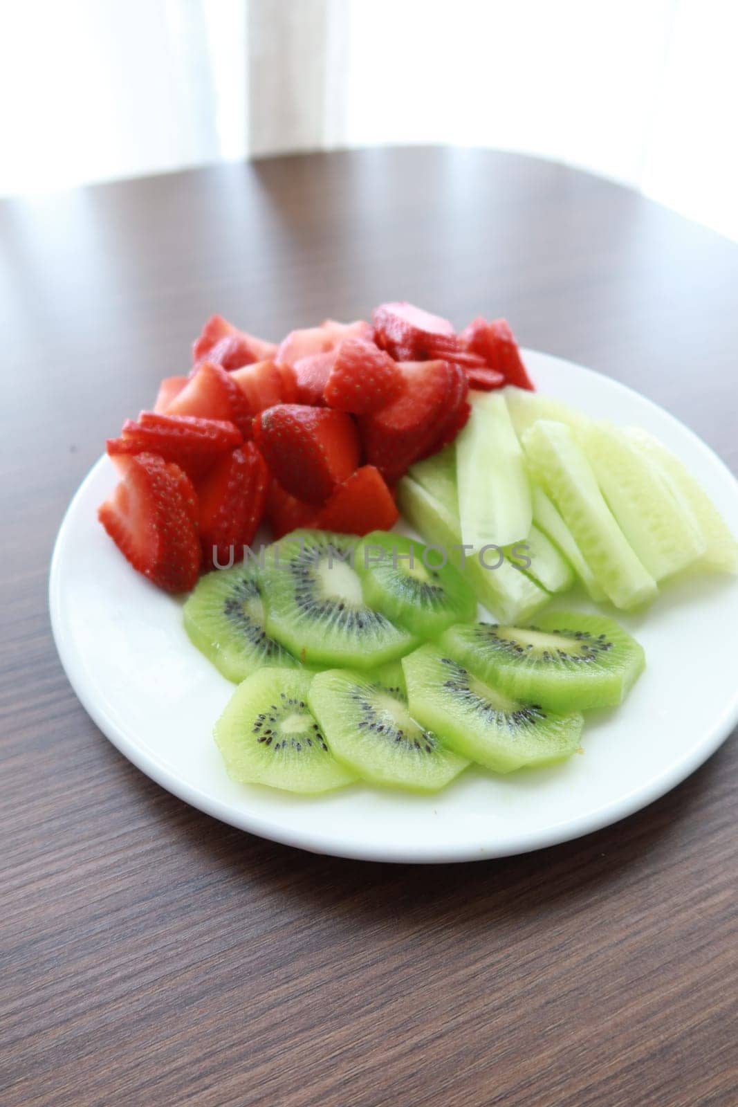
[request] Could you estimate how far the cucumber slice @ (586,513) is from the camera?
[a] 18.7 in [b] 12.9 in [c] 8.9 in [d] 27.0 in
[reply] b
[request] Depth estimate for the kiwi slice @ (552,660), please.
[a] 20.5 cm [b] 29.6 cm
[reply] b
